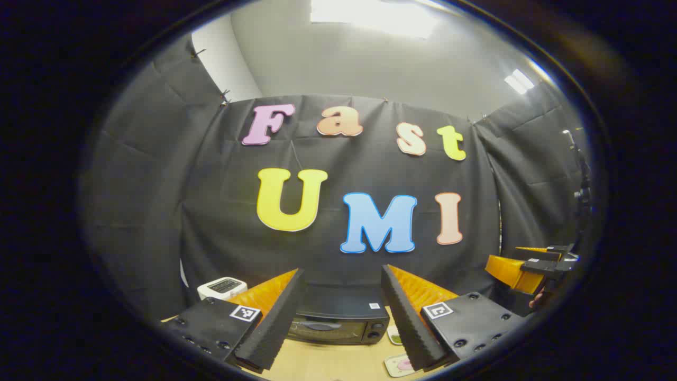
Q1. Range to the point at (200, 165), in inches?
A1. 30.2 inches.

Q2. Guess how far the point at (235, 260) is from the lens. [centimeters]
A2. 67.9 centimeters.

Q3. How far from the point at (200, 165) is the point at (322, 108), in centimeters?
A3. 86.4 centimeters.

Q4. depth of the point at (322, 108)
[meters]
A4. 0.940 meters.

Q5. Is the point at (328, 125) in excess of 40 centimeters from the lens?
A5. Yes.

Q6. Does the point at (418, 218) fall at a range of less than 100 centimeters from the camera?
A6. Yes.

